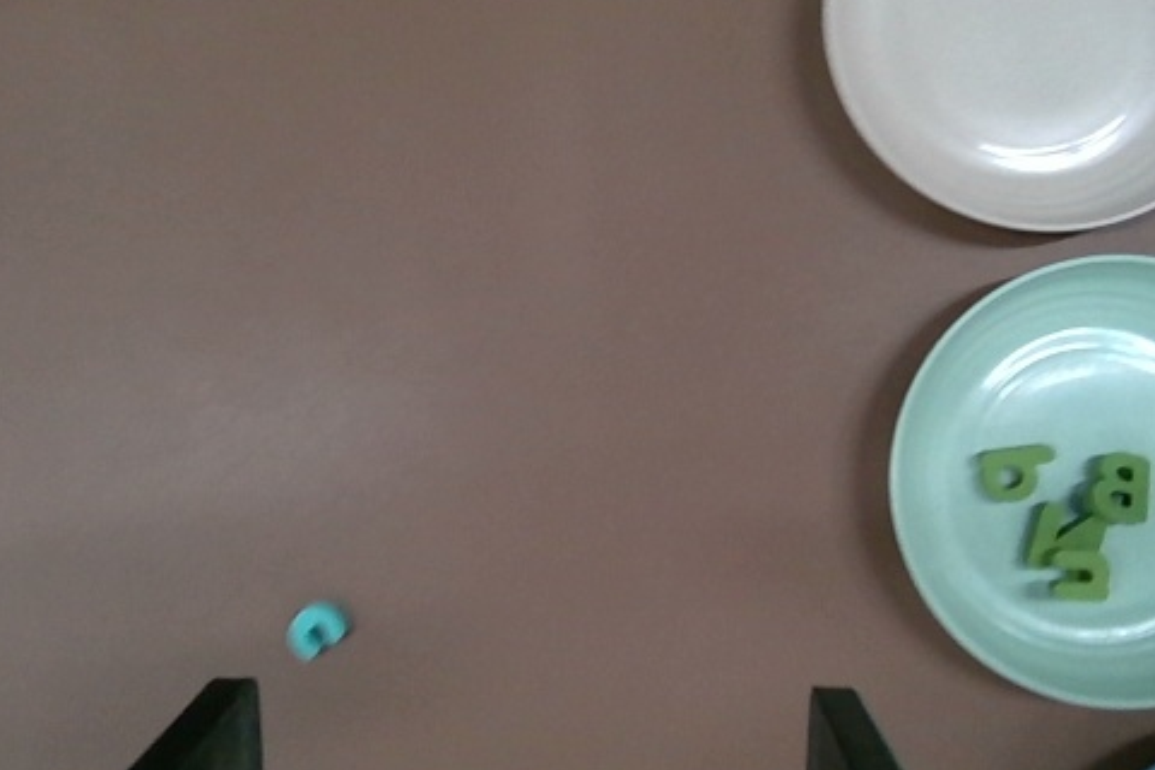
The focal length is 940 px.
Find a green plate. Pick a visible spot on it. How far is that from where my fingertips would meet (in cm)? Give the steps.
Where the fingertips would meet: pixel (536, 731), depth ≈ 16.4 cm
Green plate: pixel (1108, 354), depth ≈ 42.7 cm
Ahead = object depth − fingertip depth = 42.7 − 16.4 = 26.3 cm
Right of the fingertips ≈ 24.7 cm
Down from the fingertips ≈ -7.3 cm
Distance = √(ahead² + right² + down²) = √(26.3² + 24.7² + (-7.3)²) = 36.8 cm
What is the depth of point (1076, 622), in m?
0.42
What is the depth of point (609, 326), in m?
0.45
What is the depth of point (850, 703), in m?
0.14
